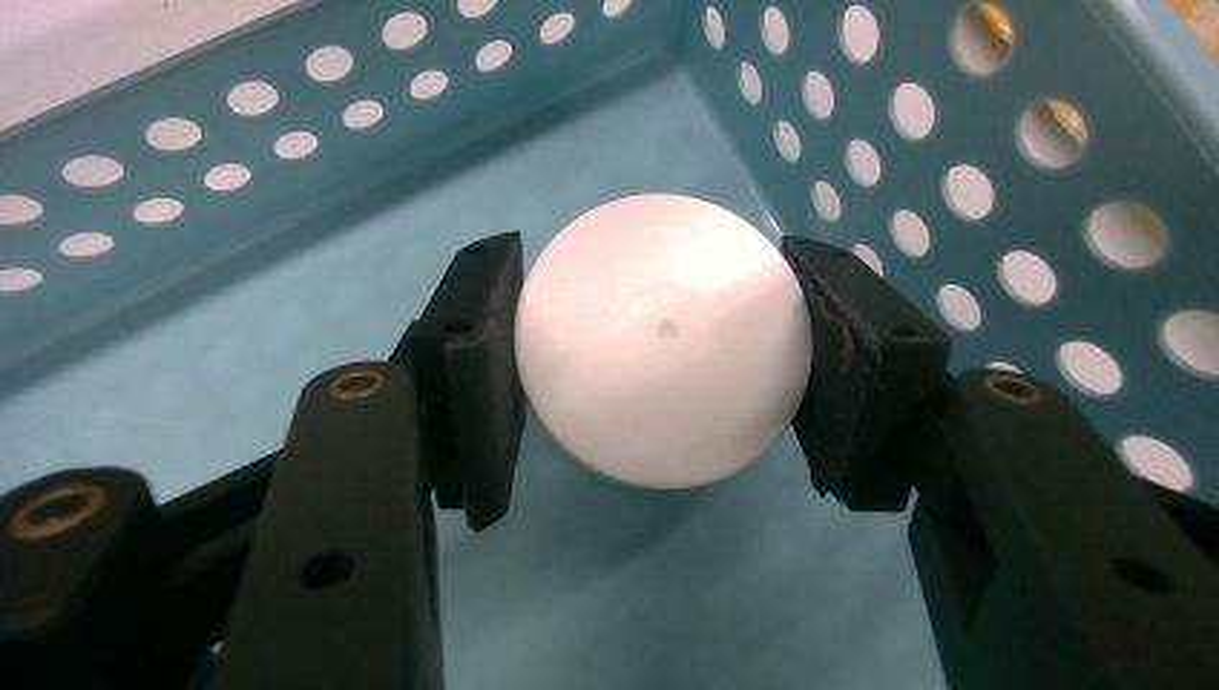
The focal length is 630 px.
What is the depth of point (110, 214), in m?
0.116
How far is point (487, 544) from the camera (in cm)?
12.9
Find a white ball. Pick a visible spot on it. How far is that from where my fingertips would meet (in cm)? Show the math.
Where the fingertips would meet: at (636, 318), depth ≈ 10.8 cm
White ball: at (659, 337), depth ≈ 8.3 cm
Forward = object depth - fingertip depth = 8.3 - 10.8 = -2.5 cm
Right of the fingertips ≈ 0.2 cm
Down from the fingertips ≈ 0.4 cm
Distance = √(forward² + right² + down²) = √((-2.5)² + 0.2² + 0.4²) = 2.5 cm
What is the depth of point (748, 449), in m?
0.085
